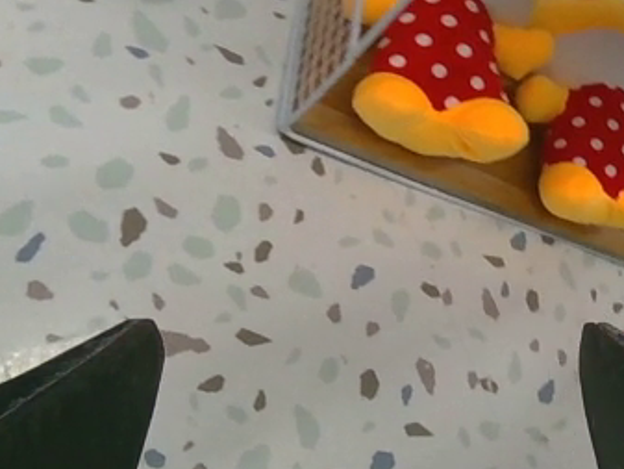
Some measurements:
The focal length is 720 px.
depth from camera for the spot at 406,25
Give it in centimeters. around 40.7 cm
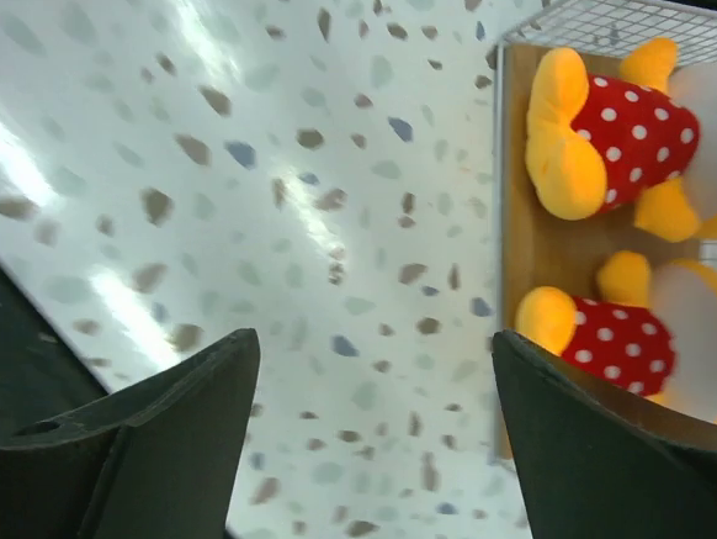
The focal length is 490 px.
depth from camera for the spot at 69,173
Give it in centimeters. around 26.4 cm
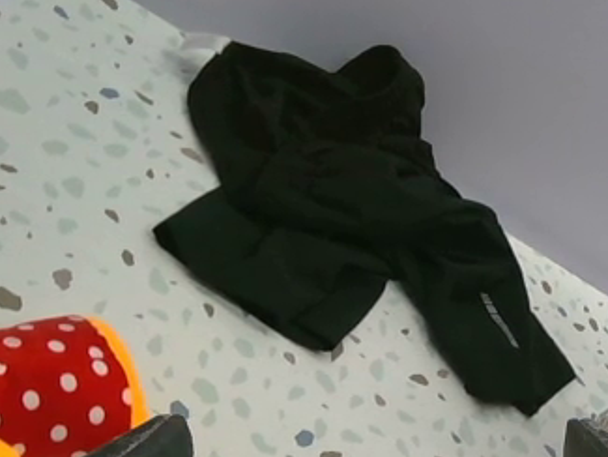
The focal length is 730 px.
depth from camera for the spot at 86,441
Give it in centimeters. around 37.1 cm
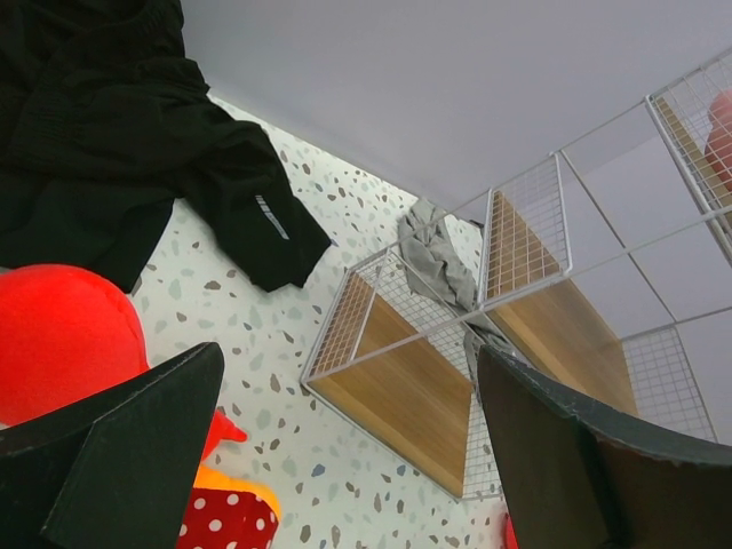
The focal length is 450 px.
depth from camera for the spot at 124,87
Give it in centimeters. around 39.7 cm
